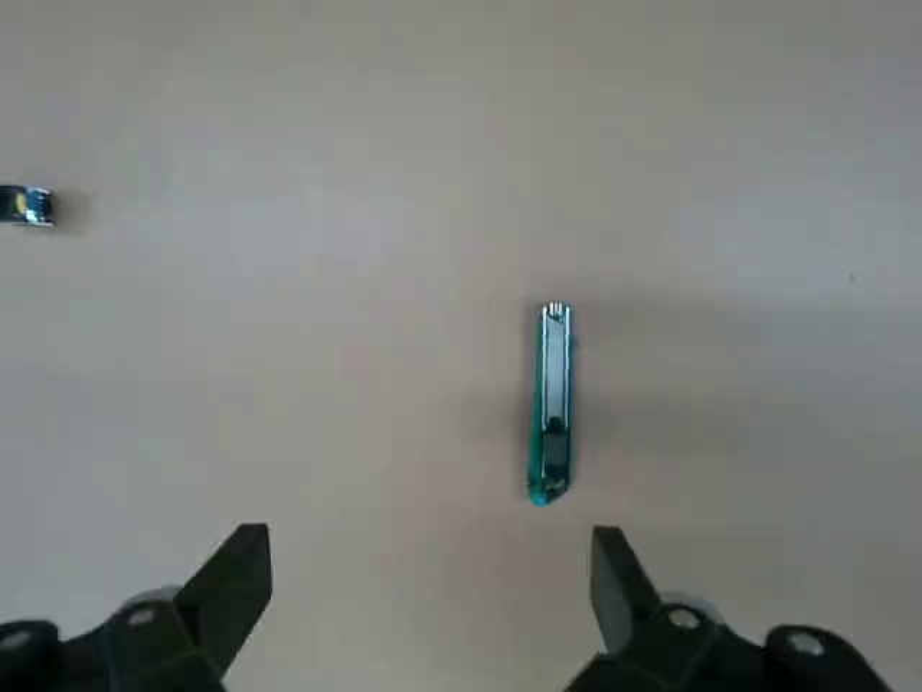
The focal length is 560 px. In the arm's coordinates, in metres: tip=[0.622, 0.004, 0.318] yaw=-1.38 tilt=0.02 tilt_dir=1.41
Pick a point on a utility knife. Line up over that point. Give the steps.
Utility knife: at (555, 405)
Where the gripper would land: (466, 368)
Error right in the picture: about 0.073 m
Error up in the picture: about -0.028 m
Picture right, in the arm's axes = (cos(yaw), sin(yaw)) = (cos(-1.38), sin(-1.38)) = (0.190, -0.982)
Picture up, in the arm's axes = (-sin(yaw), cos(yaw)) = (0.982, 0.190)
Move = error right * picture right + error up * picture up = 0.073 * (0.190, -0.982) + (-0.028) * (0.982, 0.190) = (-0.014, -0.077) m
New position = tip + move = (0.622, 0.004) + (-0.014, -0.077) = (0.608, -0.073) m
Distance to move = sqrt((-0.014)^2 + (-0.077)^2) = 0.078 m
Lined up before the move (within 0.02 m)? 0.078 >= 0.02, so no
